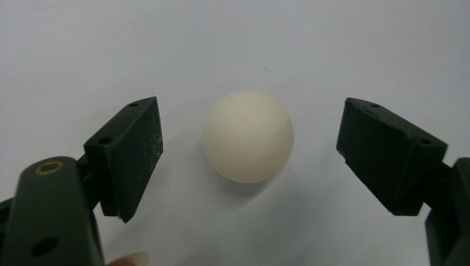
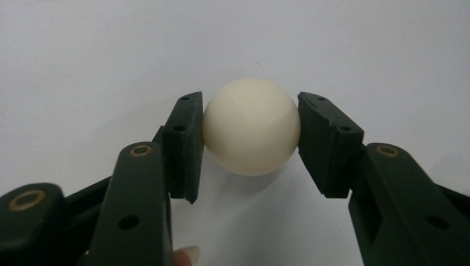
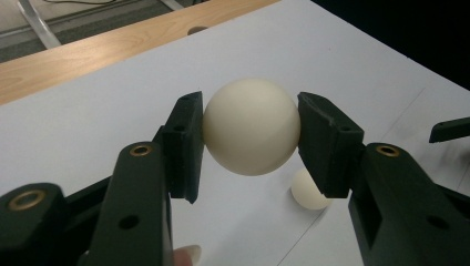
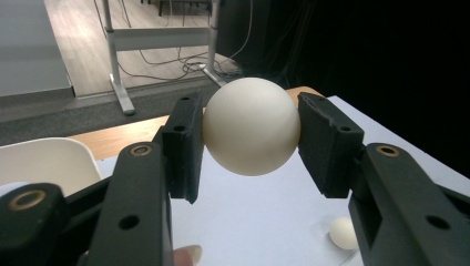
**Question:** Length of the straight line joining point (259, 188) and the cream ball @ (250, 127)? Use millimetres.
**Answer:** 292 mm

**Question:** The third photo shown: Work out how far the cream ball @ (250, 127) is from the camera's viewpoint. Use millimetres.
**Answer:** 100 mm

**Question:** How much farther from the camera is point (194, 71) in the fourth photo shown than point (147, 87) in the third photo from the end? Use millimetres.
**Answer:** 2089 mm

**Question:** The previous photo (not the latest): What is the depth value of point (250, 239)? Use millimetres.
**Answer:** 210 mm

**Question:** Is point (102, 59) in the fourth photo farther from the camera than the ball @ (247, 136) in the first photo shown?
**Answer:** yes

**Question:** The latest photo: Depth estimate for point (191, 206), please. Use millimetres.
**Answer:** 333 mm

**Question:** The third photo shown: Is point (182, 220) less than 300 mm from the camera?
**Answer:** yes

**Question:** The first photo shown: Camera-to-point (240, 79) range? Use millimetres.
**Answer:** 136 mm

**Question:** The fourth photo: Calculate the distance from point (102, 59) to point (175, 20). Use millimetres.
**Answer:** 1366 mm

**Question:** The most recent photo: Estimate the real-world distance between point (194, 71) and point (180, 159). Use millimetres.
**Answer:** 2239 mm

